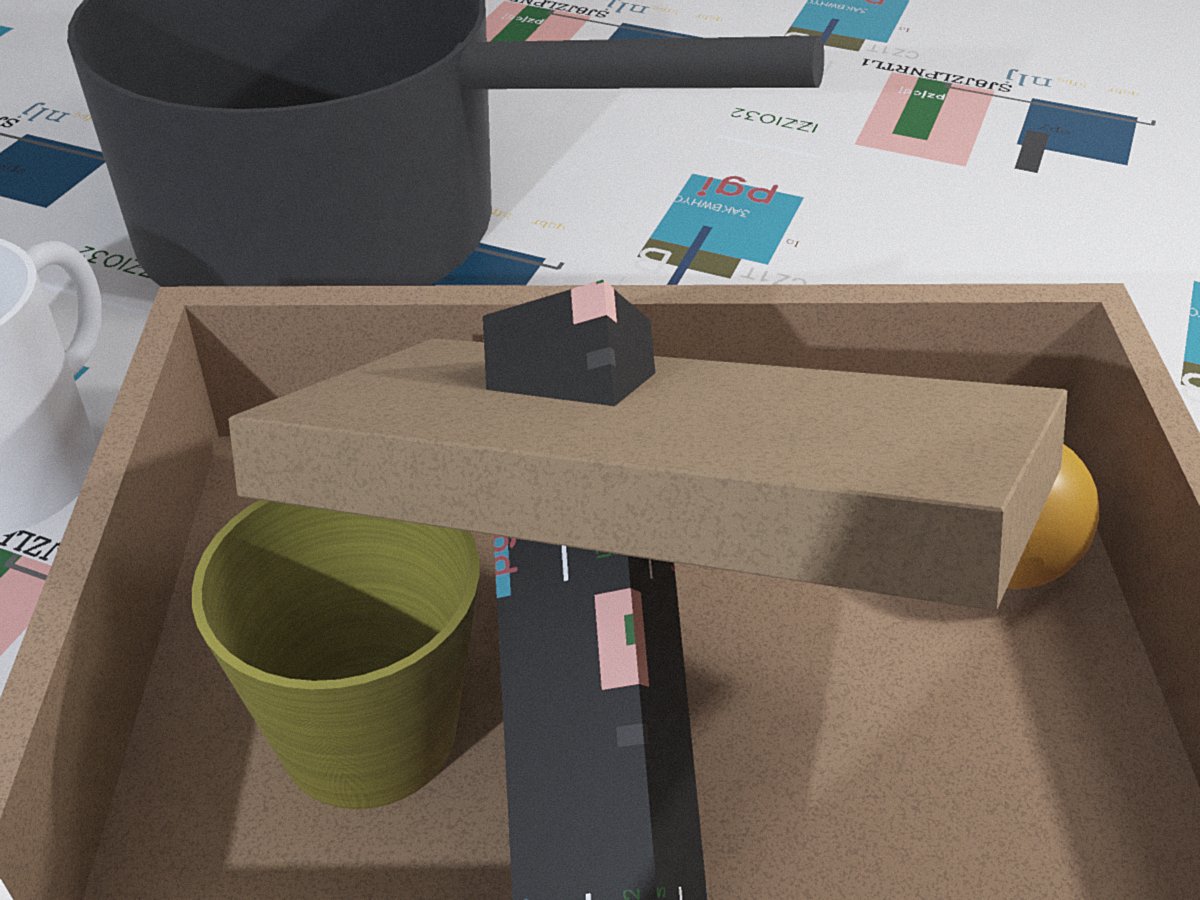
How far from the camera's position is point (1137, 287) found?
0.68m

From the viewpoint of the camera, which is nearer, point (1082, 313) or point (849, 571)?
point (849, 571)

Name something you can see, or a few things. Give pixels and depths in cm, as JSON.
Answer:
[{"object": "cup", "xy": [342, 626], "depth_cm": 47.7}, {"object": "box", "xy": [684, 466], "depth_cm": 35.7}]

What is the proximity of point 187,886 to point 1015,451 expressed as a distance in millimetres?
292

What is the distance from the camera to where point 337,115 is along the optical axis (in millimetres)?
582

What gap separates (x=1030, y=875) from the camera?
0.43 meters

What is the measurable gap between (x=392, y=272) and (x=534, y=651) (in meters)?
0.30

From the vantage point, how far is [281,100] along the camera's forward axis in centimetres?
77.4

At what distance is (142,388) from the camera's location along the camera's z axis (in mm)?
498

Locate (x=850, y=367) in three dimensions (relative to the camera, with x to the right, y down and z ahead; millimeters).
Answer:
(107, -35, 563)

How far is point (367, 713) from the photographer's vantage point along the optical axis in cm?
39.7

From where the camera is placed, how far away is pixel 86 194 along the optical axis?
2.409 ft

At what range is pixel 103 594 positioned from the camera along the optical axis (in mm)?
444

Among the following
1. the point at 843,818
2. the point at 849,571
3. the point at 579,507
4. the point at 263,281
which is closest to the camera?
the point at 849,571

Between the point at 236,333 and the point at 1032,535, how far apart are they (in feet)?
1.06

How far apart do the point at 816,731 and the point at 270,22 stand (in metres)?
0.51

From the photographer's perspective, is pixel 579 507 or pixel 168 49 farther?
pixel 168 49

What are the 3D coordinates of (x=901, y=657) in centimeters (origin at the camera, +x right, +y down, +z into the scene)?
(11.4, 7.8, 49.7)
